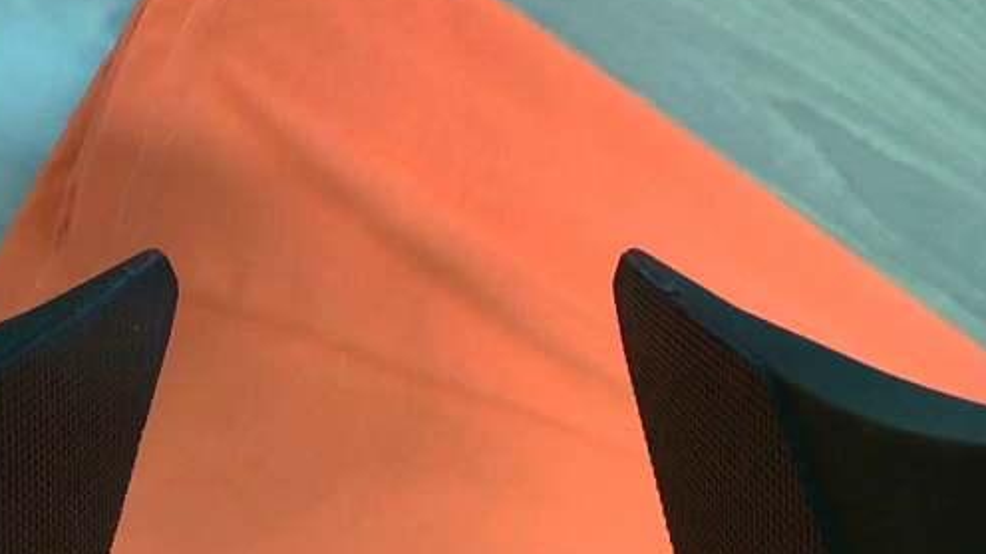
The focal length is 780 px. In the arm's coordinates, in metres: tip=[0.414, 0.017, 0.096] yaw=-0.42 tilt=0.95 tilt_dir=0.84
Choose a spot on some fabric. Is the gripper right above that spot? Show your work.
Fabric: at (392, 191)
Going straight down, the gripper lands at: (293, 239)
Gap right in the image: about 0.029 m
Gap up in the image: about 0.013 m
Image right, in the arm's axes = (cos(yaw), sin(yaw)) = (cos(-0.42), sin(-0.42)) = (0.913, -0.408)
Image up, in the arm's axes = (-sin(yaw), cos(yaw)) = (0.408, 0.913)
Move = gap right * image right + gap up * image up = 0.029 * (0.913, -0.408) + 0.013 * (0.408, 0.913) = (0.032, 0.000) m
New position = tip + move = (0.414, 0.017) + (0.032, 0.000) = (0.446, 0.017) m
Distance to move = sqrt(0.032^2 + 0.000^2) = 0.032 m
Lined up (within 0.02 m)? 0.032 >= 0.02, so no
